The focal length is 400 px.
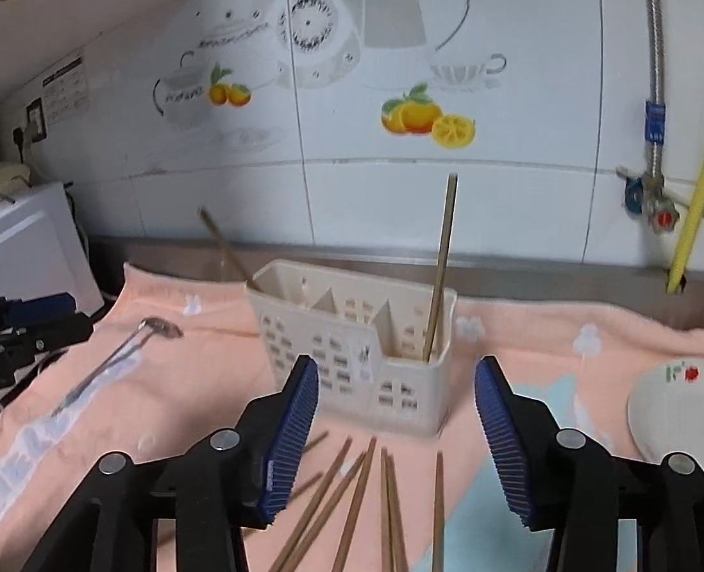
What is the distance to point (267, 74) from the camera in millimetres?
405

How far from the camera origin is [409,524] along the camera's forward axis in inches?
11.40

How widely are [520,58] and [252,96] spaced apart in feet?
1.01

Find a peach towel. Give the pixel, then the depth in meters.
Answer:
(553, 363), 0.421 meters

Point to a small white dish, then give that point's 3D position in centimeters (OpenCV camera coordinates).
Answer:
[699, 417], at (37.1, 15.2, 28.6)

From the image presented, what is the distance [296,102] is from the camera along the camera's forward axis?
0.41m

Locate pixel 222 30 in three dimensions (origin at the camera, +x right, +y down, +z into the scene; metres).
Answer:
(-0.168, -0.306, 0.389)

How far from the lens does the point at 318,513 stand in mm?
309

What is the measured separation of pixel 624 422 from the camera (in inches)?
12.83

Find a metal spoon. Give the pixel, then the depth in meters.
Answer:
[163,327], 0.532 meters

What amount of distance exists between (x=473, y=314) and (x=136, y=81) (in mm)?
571

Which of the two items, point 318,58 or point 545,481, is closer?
point 545,481

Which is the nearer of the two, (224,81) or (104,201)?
(224,81)

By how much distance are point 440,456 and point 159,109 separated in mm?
561

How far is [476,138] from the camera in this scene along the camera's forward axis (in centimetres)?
37.3

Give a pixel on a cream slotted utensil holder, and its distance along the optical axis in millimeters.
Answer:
(356,349), 328 millimeters

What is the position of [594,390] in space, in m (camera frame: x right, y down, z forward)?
(0.270, 0.122, 0.374)

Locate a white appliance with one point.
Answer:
(4, 247)

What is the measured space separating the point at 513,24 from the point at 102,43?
0.59 m

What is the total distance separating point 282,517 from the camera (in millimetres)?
306

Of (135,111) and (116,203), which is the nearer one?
(135,111)

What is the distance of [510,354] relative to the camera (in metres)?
0.44
